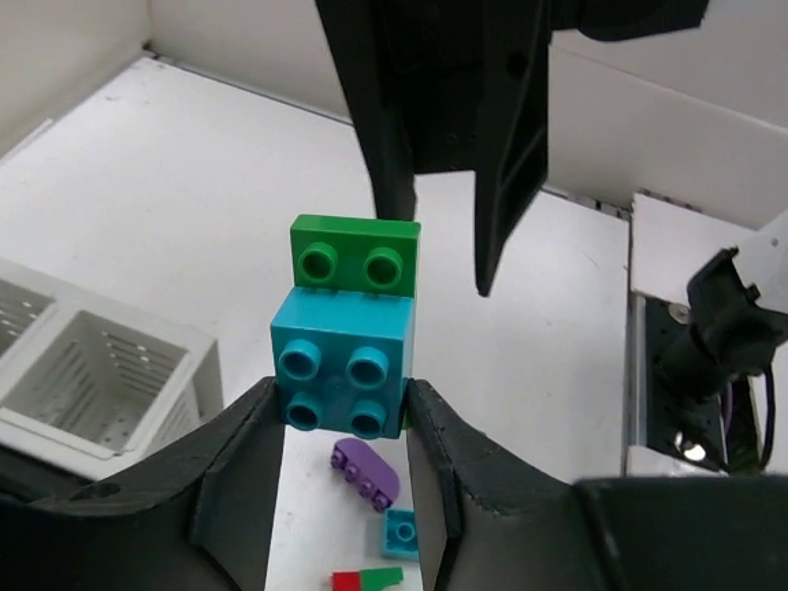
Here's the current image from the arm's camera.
- Would the green brick @ (355, 255) lead if the purple brick @ (364, 468) and the green brick @ (355, 255) got reeled in toward the camera together?
= yes
- Discarding the one that sits lower in the picture, which of the purple brick @ (364, 468) or the green brick @ (355, 255) is kept?
= the green brick
- With +z pointing forward from the camera, does the green brick @ (355, 255) have the lesser z coordinate compared with the purple brick @ (364, 468)?
= yes
